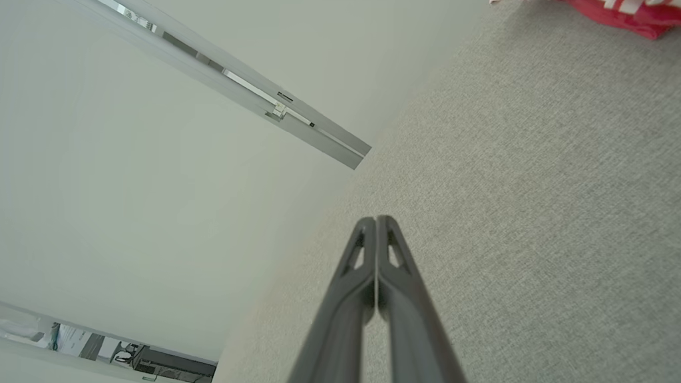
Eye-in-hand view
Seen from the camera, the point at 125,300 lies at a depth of 1.07 m.
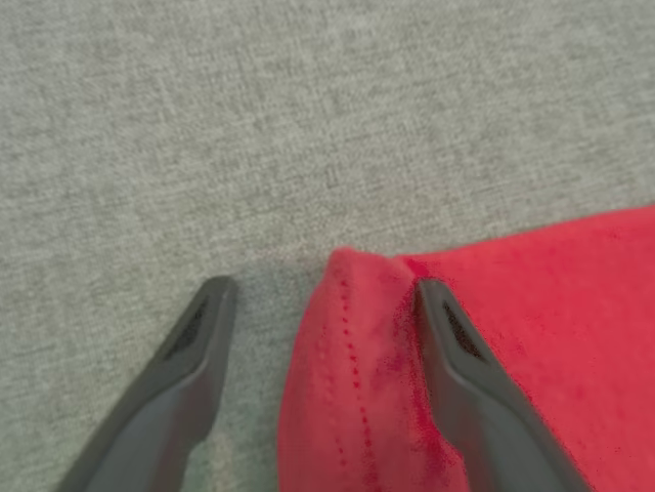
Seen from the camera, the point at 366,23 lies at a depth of 0.11 m.
